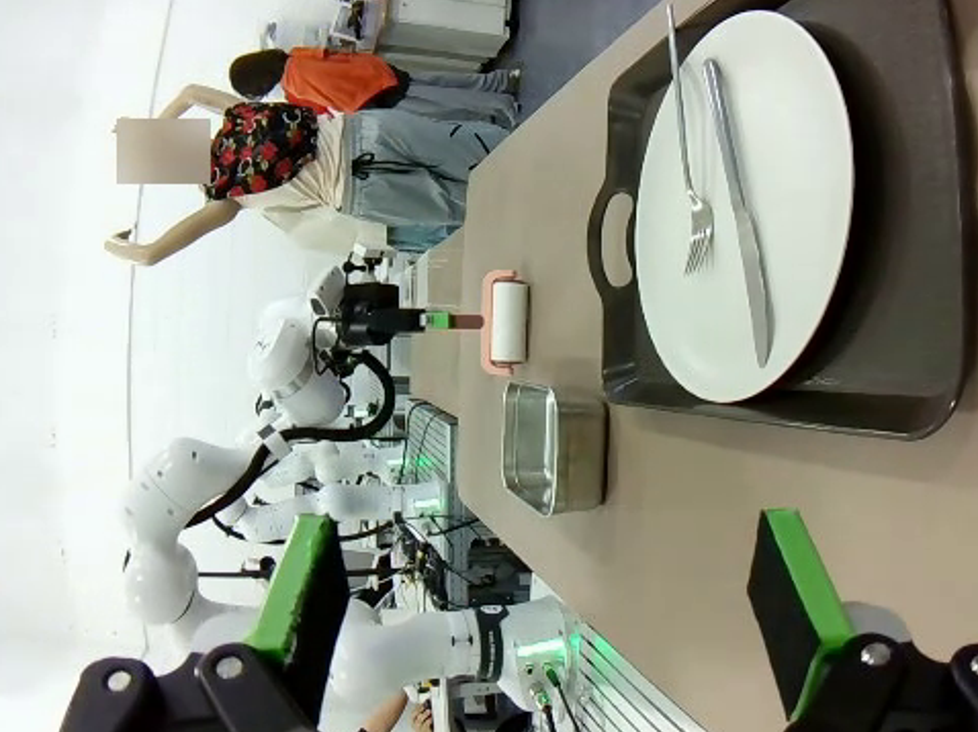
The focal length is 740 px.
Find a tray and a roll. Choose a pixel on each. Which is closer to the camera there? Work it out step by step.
Tray: pixel (882, 369), depth ≈ 36.4 cm
Roll: pixel (510, 297), depth ≈ 93.9 cm
Comparison: 36.4 < 93.9
Closer to the camera: tray
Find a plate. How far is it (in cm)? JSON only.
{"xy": [778, 78], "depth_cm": 43.4}
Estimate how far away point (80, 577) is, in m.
4.243
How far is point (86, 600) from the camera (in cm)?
425.3
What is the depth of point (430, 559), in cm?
232.5
